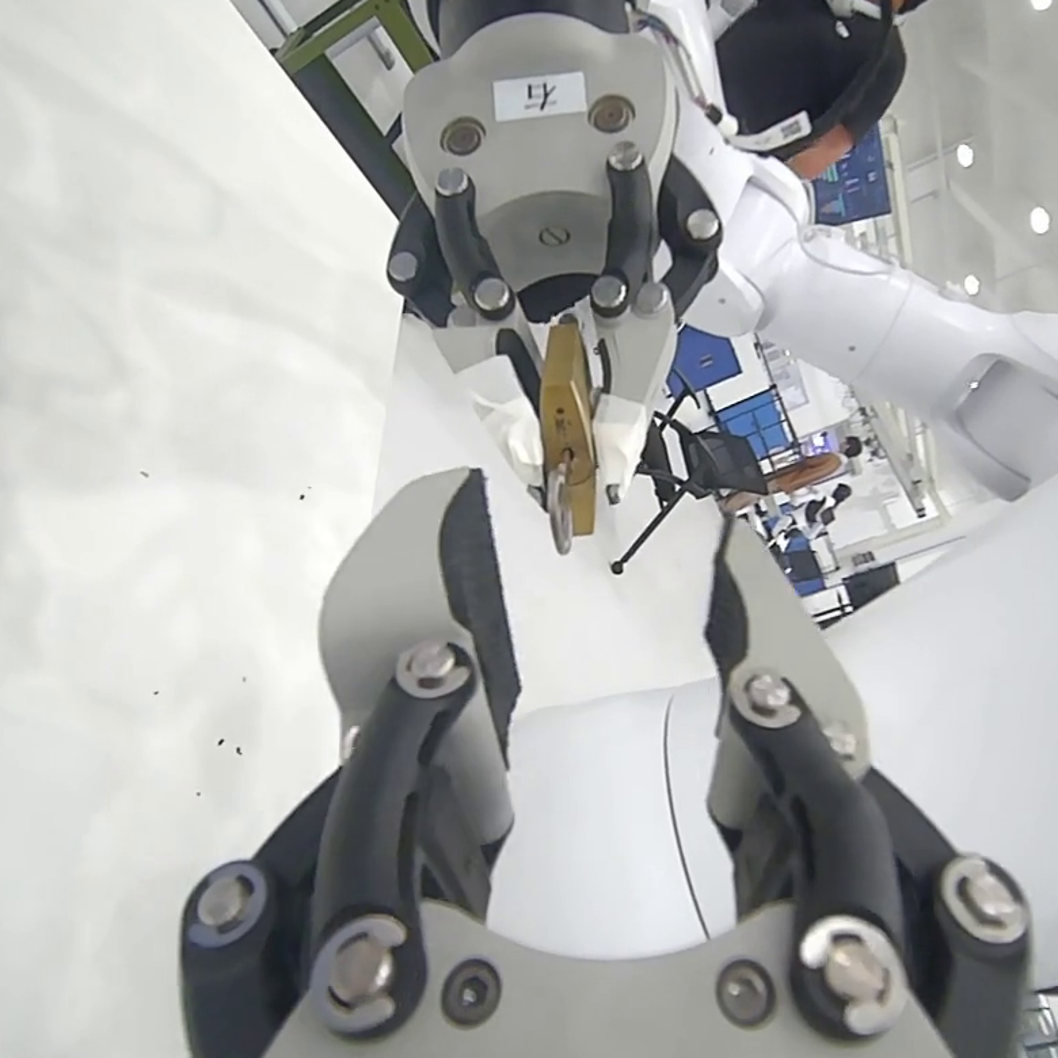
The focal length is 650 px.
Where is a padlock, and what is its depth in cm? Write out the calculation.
Position in the image: (571, 426)
Endpoints: (563, 325), (572, 539)
Apparent size = √((572 - 563)² + (539 - 325)²) = 214 px
True size ≈ 5.3 cm
Distance = focal length × true size / apparent size = 650 × 5.3 / 214 = 16.1 cm
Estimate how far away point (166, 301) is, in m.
0.331
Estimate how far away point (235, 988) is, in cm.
6.1
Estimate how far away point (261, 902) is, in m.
0.067
